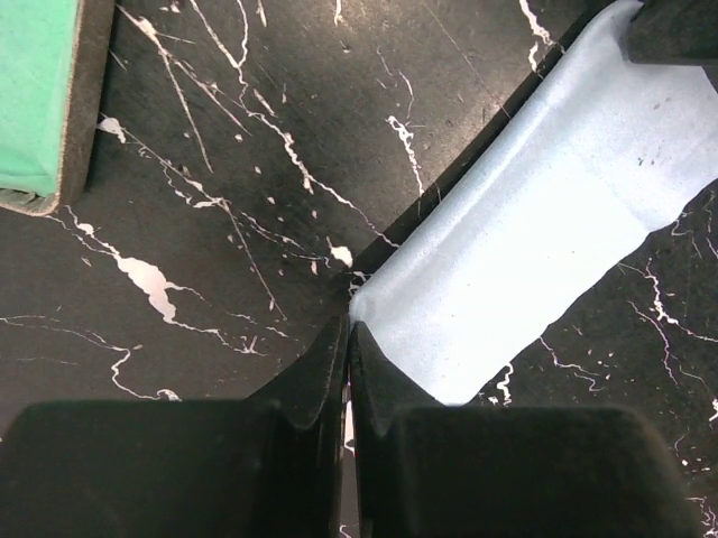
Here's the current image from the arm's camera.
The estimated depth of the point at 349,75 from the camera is 5.2 inches.
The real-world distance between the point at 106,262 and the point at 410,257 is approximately 4.1 inches.
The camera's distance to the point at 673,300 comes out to 6.7 inches.
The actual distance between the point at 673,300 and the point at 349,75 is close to 5.9 inches.
